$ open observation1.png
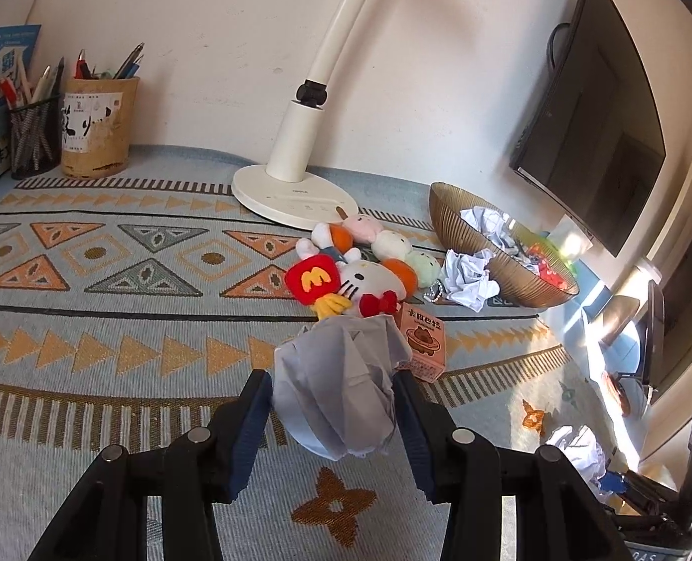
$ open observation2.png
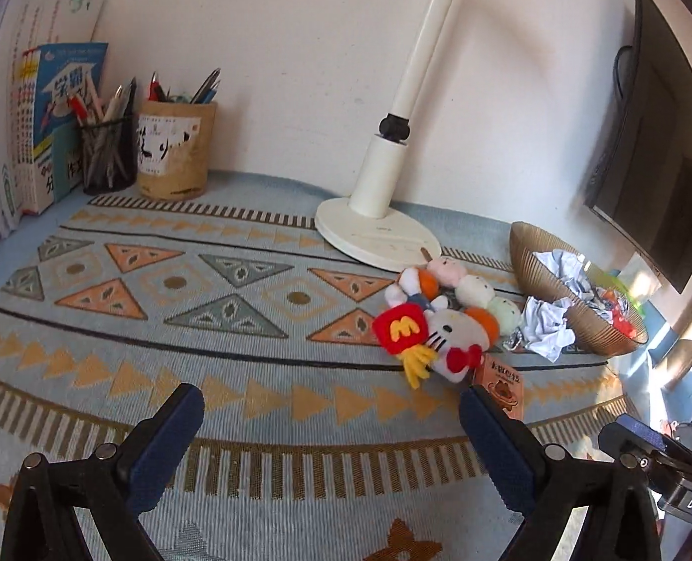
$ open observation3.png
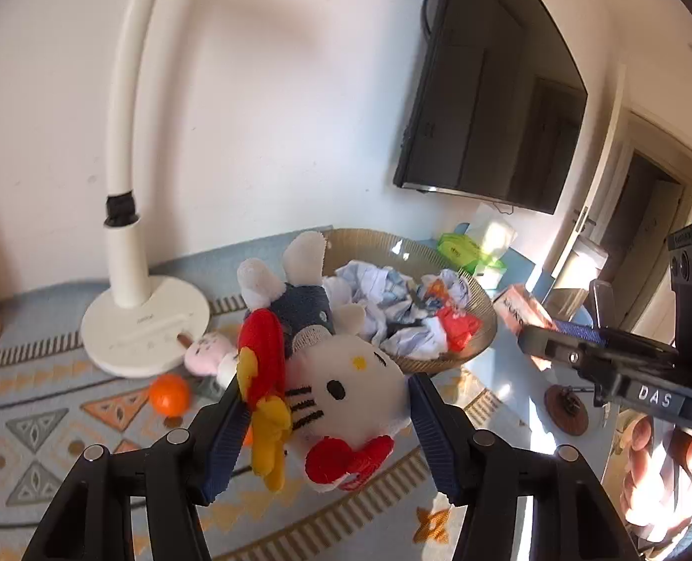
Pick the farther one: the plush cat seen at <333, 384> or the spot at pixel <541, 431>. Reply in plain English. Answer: From the camera's viewpoint, the farther of the plush cat seen at <333, 384> and the spot at pixel <541, 431> is the spot at pixel <541, 431>.
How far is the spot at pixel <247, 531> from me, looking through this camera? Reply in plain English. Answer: The picture puts the spot at pixel <247, 531> at a depth of 15.7 cm.
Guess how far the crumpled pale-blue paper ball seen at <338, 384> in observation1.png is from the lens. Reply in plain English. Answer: From the look of it, the crumpled pale-blue paper ball seen at <338, 384> in observation1.png is 8.9 cm from the camera.
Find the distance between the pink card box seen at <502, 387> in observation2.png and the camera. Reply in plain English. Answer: The pink card box seen at <502, 387> in observation2.png lies at roughly 19.3 cm from the camera.
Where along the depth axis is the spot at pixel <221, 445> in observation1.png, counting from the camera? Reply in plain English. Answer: Relative to the camera, the spot at pixel <221, 445> in observation1.png sits at a depth of 6.7 cm.
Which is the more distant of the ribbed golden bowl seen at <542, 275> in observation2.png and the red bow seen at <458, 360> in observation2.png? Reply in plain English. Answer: Of the two, the ribbed golden bowl seen at <542, 275> in observation2.png and the red bow seen at <458, 360> in observation2.png, the farther is the ribbed golden bowl.
